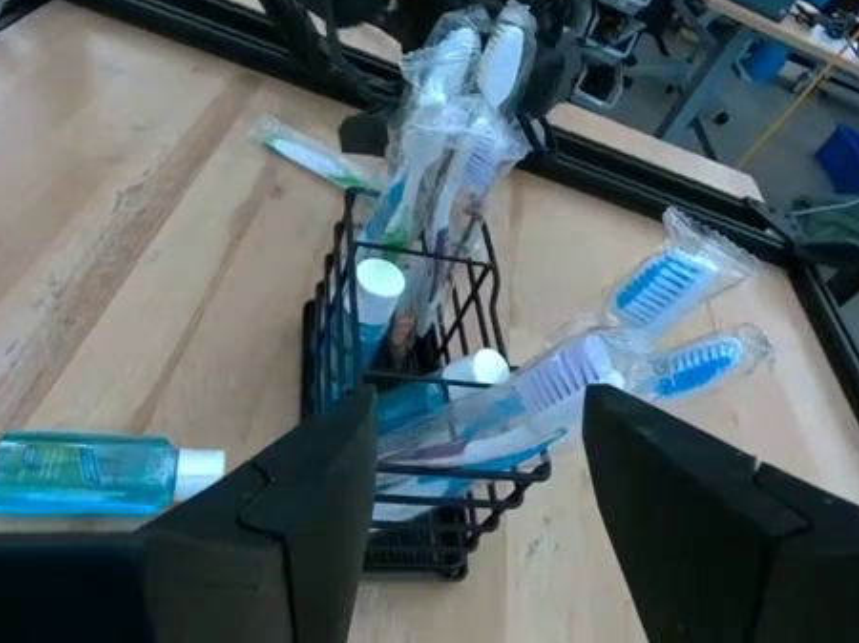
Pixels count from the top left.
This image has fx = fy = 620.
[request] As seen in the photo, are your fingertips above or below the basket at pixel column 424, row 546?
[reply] In the photo, the fingertips are above the basket at pixel column 424, row 546.
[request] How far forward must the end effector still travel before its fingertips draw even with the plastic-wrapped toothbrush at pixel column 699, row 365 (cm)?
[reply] Roughly 8 centimeters.
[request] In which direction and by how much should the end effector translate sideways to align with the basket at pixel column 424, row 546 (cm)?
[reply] 1 centimeter left.
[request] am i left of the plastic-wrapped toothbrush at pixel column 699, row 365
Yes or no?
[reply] Yes.
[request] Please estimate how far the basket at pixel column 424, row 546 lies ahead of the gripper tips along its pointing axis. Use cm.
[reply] Roughly 13 centimeters.
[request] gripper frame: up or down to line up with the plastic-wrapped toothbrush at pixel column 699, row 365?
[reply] You'd move down.
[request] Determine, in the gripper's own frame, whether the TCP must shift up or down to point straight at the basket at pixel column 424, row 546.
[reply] Shift down.
